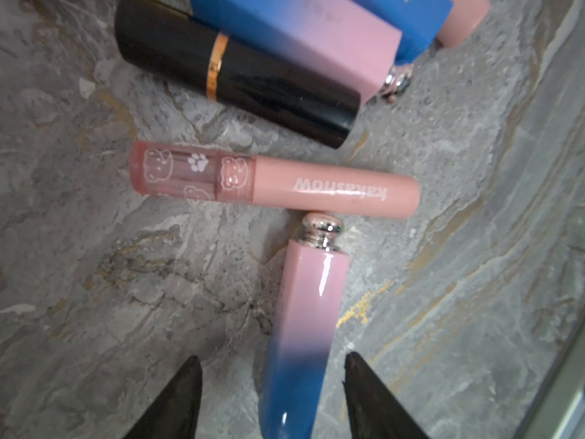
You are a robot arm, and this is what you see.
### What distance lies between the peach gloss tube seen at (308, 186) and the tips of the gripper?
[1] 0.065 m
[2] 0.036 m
[1]

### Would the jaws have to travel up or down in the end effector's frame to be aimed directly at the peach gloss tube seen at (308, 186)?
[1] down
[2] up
[2]

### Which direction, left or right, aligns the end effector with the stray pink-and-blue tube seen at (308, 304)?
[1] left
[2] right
[2]

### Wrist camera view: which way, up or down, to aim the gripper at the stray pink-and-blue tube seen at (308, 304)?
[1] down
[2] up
[2]

